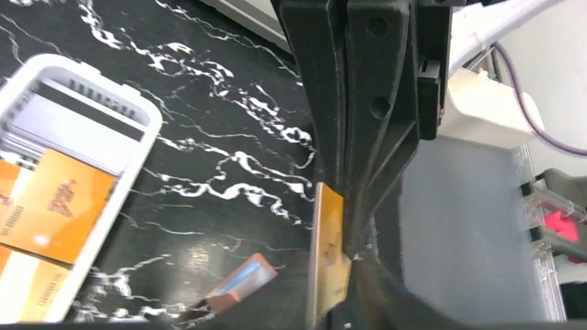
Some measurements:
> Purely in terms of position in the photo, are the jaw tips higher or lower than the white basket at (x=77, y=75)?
The jaw tips are lower in the photo.
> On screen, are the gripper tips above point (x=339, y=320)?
Yes.
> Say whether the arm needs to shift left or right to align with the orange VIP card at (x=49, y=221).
left
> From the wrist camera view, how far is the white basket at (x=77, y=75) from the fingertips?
31.9 centimeters, roughly.
